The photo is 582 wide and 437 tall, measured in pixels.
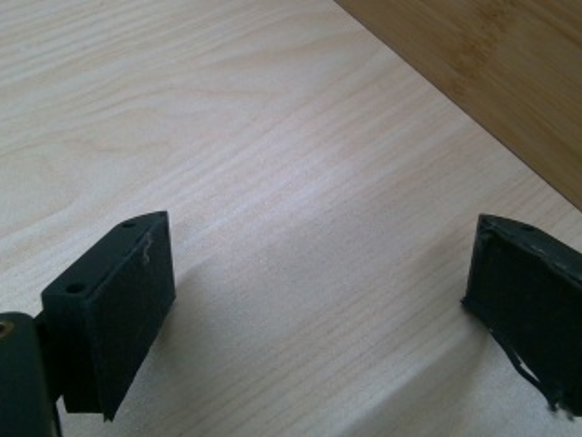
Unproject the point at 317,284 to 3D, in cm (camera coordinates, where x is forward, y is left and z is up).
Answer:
(10.4, -0.7, -1.7)

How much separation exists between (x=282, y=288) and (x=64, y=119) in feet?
0.31

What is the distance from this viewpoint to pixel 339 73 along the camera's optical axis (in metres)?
0.14

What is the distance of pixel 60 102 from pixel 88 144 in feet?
0.07

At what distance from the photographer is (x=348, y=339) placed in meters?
0.10

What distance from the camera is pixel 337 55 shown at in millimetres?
145

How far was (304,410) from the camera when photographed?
9.0 cm

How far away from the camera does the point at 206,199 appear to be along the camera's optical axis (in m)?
0.12

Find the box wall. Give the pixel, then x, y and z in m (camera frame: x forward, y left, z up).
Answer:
(561, 101), at (0.103, -0.071, 0.031)

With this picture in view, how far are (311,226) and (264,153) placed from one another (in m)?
0.03

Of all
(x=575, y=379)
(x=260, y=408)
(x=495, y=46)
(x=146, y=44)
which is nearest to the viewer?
(x=575, y=379)

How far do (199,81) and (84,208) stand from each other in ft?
0.19

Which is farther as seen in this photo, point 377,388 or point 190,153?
point 190,153

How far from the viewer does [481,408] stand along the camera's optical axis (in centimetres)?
9.0

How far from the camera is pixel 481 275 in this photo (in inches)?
3.38

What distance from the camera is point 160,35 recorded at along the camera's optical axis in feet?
0.49

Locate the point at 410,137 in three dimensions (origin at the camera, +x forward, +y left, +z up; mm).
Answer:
(127, -38, 26)

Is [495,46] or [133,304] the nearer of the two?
[133,304]
